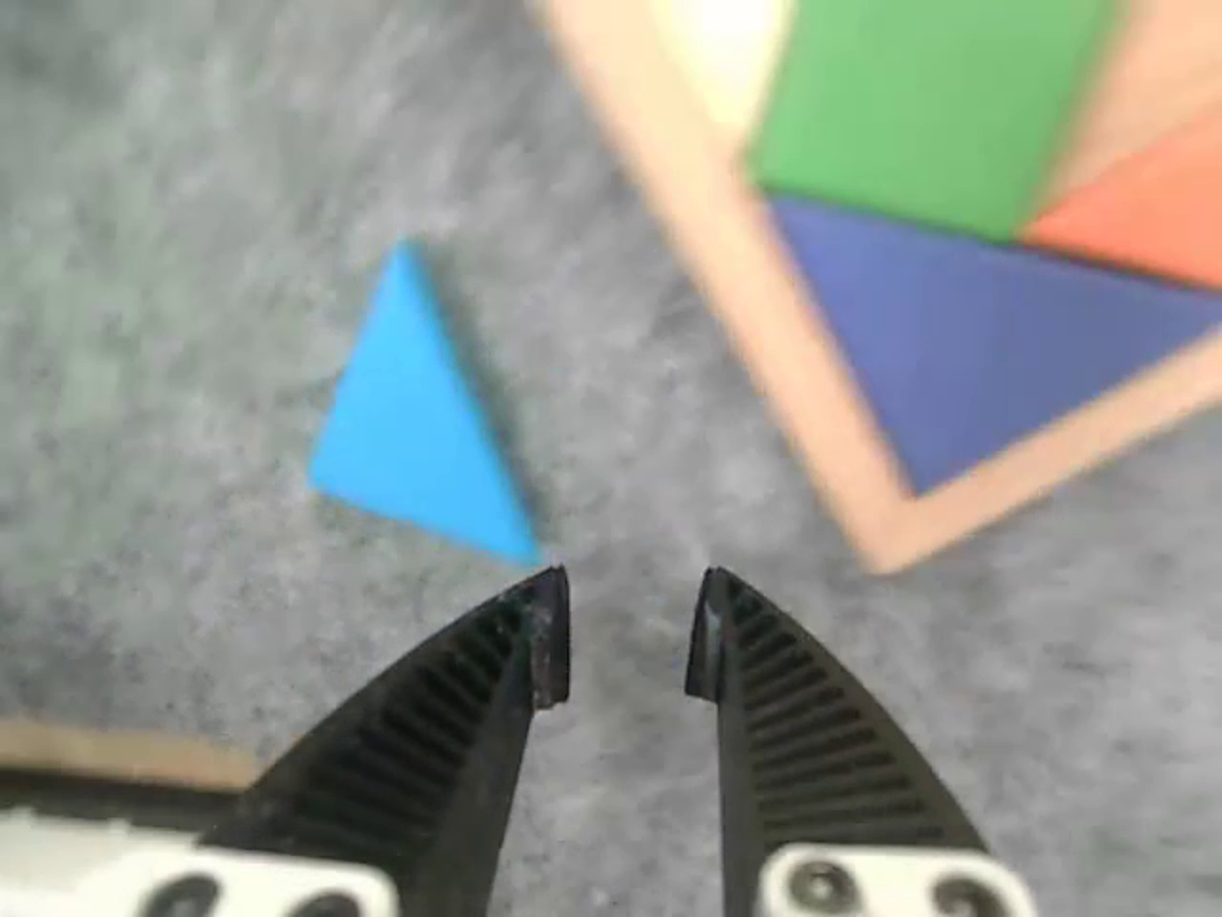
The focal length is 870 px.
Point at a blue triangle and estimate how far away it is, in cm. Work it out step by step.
Pixel: (405, 453)
Opposite edges: (311, 470), (473, 402)
Apparent size = √((473 − 311)² + (470 − 402)²) = 176 px
True size ≈ 2.6 cm
Distance = focal length × true size ÷ apparent size = 870 × 2.6 ÷ 176 = 12.9 cm
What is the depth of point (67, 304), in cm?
11.6
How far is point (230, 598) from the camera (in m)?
0.134
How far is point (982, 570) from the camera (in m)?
0.142
